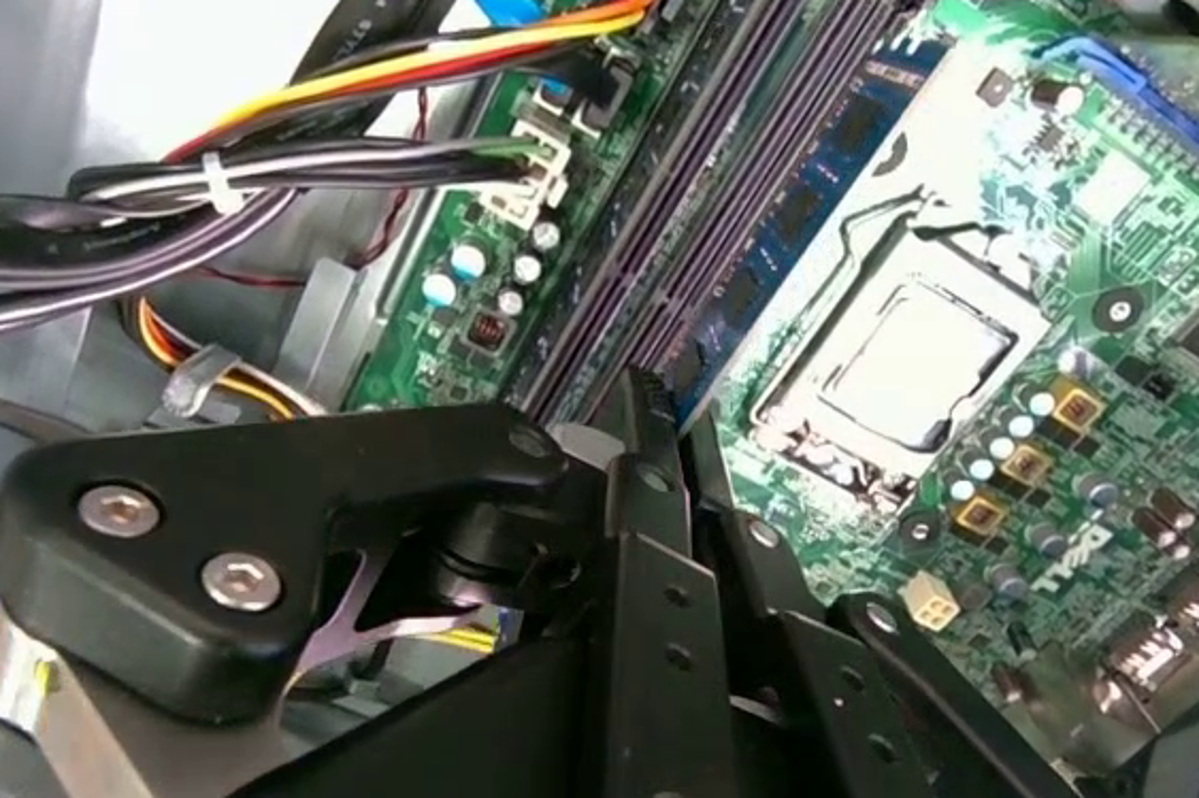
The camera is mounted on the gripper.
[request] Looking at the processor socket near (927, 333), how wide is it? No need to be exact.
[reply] 6 centimetres
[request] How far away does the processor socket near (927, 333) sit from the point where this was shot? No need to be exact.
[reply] 20 centimetres
